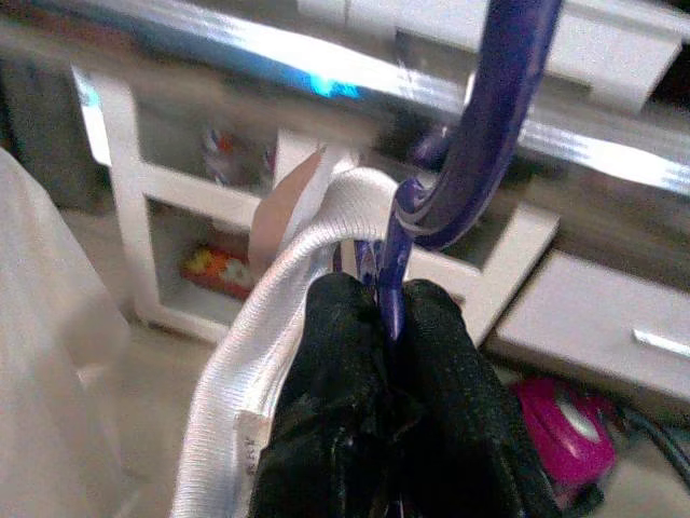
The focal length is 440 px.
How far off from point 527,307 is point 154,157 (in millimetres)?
640

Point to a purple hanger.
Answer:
(474, 150)

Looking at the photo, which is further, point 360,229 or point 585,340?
point 585,340

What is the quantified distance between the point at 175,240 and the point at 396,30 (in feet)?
2.111

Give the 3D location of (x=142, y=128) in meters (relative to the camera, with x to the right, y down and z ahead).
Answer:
(-0.310, -0.191, 0.670)

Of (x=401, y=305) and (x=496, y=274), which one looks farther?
(x=496, y=274)

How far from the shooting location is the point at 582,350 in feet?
2.315

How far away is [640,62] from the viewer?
0.433m

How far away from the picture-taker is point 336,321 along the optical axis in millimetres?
71

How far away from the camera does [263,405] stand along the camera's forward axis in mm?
108

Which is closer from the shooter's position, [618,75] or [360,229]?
[360,229]

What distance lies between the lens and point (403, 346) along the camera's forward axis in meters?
0.073

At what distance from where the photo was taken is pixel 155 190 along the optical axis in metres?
0.721

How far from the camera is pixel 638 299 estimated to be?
0.623 metres

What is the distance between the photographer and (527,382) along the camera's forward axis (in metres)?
0.901

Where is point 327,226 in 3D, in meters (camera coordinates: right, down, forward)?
(-0.004, -0.007, 0.107)

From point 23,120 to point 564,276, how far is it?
1103 mm

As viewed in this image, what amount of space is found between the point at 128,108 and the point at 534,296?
2.198 ft
